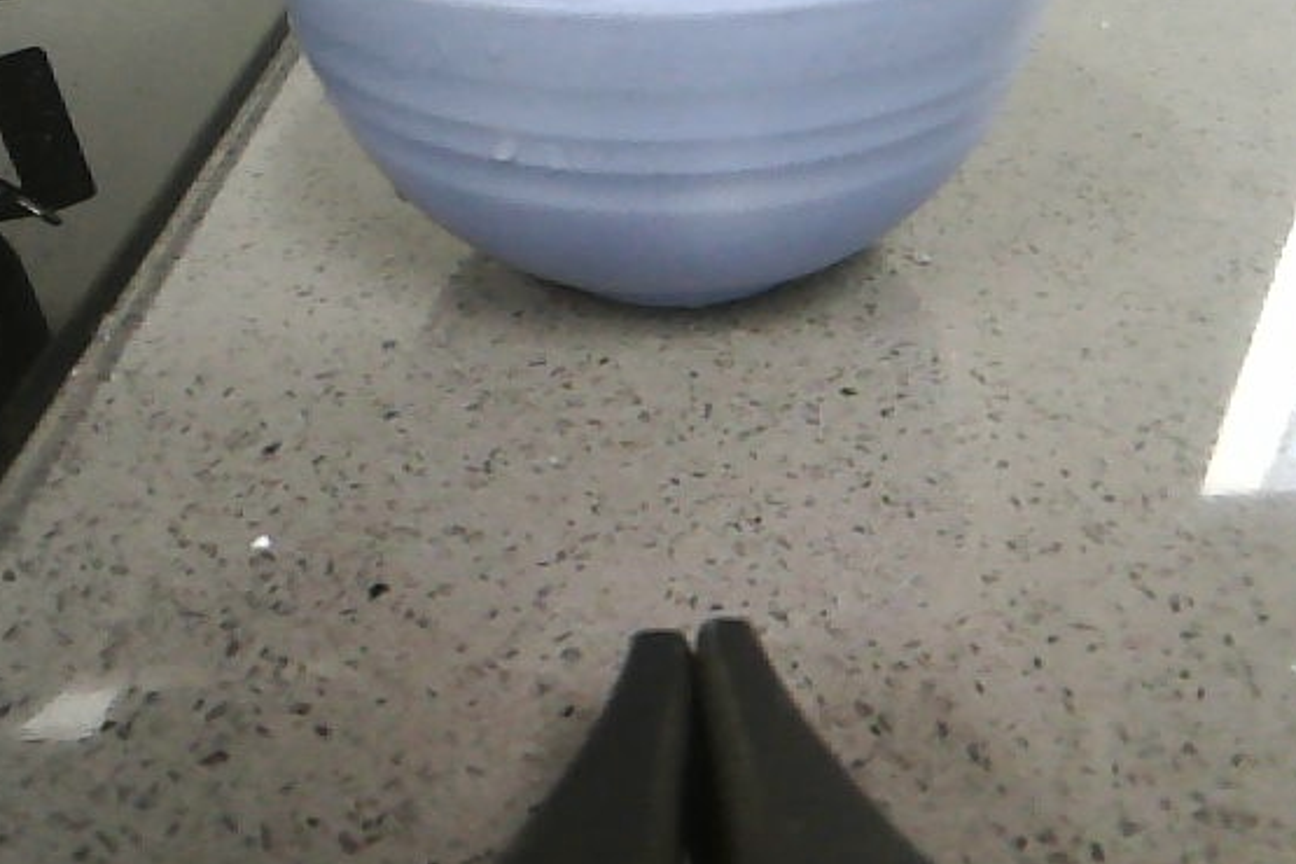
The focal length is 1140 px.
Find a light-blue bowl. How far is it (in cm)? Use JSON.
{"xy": [669, 73], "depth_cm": 16.8}
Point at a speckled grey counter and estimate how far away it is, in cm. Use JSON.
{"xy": [650, 468], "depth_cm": 19.3}
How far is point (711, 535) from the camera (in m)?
0.18
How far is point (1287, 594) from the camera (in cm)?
17.1
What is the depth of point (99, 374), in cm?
21.3
